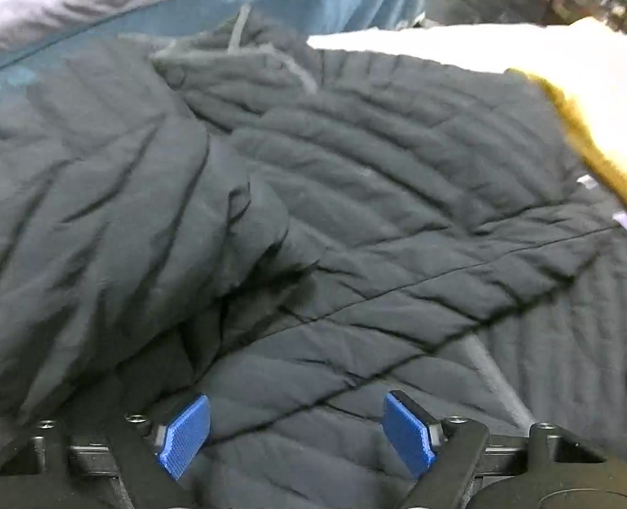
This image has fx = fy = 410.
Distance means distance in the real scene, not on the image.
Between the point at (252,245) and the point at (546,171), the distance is 19.7 cm.
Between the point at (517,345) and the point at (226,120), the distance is 23.3 cm.
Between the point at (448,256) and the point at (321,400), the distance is 10.2 cm.
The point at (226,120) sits 27.4 cm from the camera.
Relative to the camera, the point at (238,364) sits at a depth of 19.2 cm.
